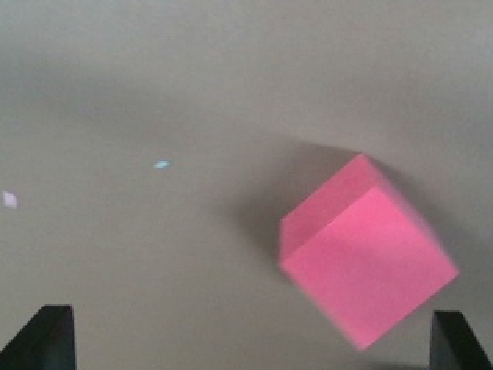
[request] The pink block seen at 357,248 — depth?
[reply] 0.281 meters.
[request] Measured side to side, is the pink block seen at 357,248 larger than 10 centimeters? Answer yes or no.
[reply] No.
